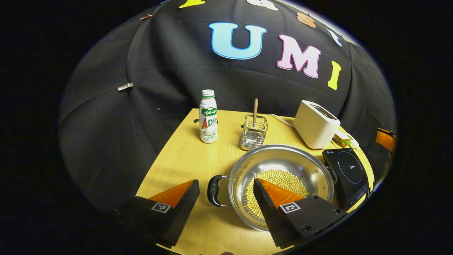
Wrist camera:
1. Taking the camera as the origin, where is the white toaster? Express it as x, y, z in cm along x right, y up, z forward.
[35.5, 3.0, 37.5]
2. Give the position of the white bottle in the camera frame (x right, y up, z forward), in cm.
[-6.1, 4.4, 33.6]
